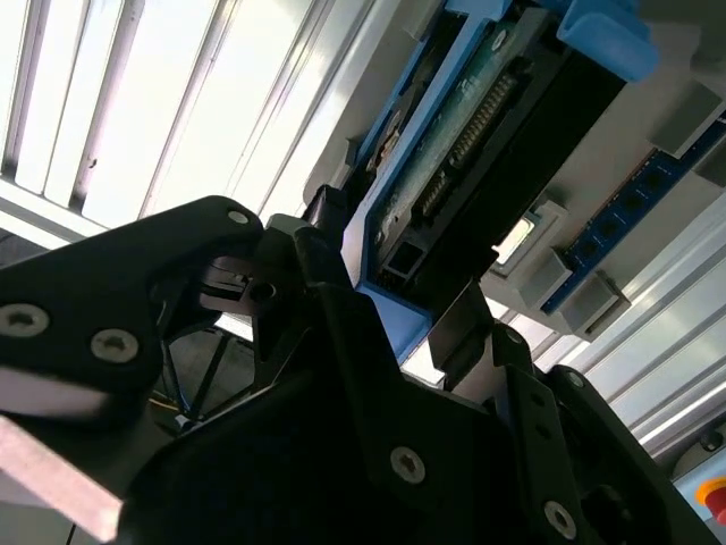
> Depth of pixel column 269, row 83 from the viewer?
I'd say 9.3 inches.
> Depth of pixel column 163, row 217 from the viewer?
I'd say 3.6 inches.
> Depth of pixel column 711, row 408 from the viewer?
I'd say 13.9 inches.
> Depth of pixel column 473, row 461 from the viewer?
I'd say 3.1 inches.
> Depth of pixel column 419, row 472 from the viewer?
I'd say 2.5 inches.
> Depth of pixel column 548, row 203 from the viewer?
I'd say 9.7 inches.
